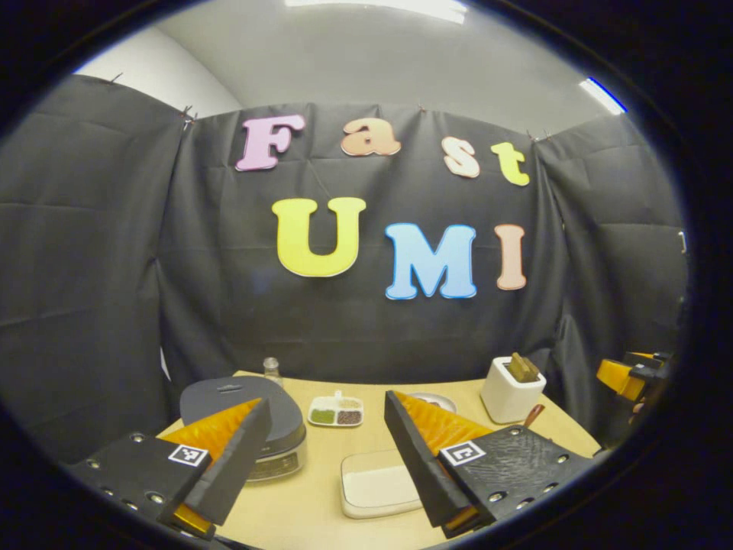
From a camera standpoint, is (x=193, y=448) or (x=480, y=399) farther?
(x=480, y=399)

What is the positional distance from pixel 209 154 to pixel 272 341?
1019 mm

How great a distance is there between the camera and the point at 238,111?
85.8 cm

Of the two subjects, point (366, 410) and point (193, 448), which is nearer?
point (193, 448)

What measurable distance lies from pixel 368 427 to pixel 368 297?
1.695 feet

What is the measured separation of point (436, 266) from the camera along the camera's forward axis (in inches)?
36.22

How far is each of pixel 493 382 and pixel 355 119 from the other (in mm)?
1292

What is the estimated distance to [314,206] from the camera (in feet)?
2.90

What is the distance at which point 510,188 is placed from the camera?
943 millimetres

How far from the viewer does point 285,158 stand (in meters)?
0.88

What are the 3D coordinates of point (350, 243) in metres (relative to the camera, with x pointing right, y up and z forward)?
(-0.059, 0.133, 0.892)

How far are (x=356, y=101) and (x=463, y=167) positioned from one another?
0.62 meters

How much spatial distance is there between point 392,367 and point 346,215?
0.69 meters

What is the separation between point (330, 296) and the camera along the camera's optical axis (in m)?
0.89

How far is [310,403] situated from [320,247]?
635mm

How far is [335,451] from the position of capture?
1.541 ft

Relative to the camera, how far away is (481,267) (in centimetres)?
93.7

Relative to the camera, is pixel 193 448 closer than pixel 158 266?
Yes

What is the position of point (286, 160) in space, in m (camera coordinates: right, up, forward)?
(-0.315, 0.554, 0.880)

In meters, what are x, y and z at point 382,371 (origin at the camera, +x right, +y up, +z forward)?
(0.074, -0.434, 0.903)

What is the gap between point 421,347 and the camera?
915 millimetres
